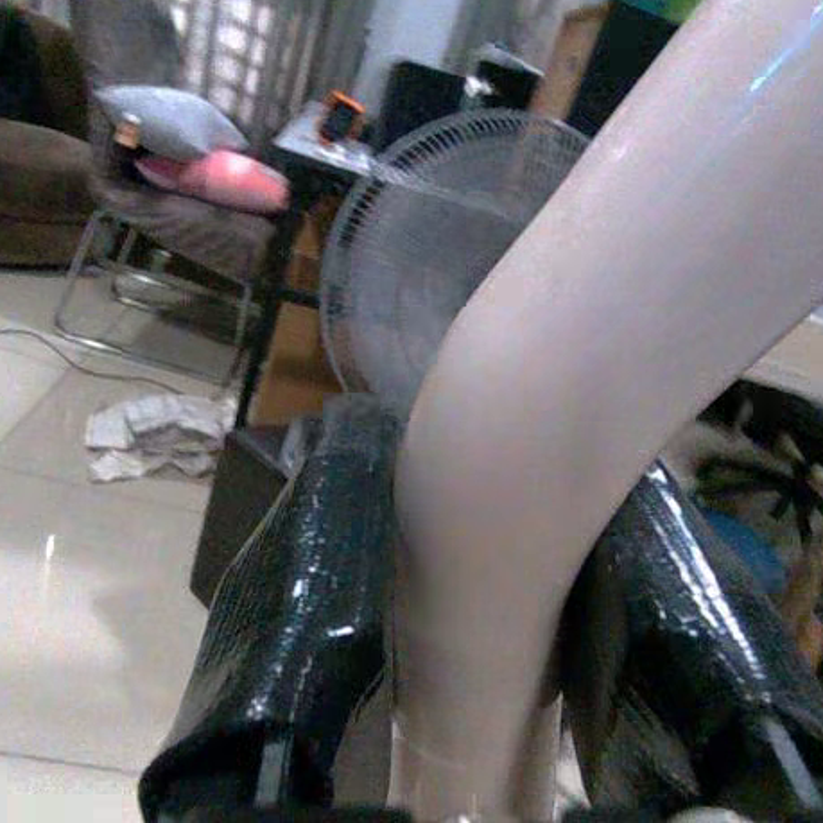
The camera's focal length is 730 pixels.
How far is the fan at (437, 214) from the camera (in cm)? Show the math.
True size ≈ 35.9 cm
Edge pixels: (334, 370), (507, 110)
Apparent size = √((507 - 334)² + (370 - 110)²) = 312 px
Distance = focal length · true size / apparent size = 730 · 35.9 / 312 = 84.0 cm
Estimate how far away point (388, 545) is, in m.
0.064
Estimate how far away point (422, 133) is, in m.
0.819
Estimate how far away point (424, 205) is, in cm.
82.8
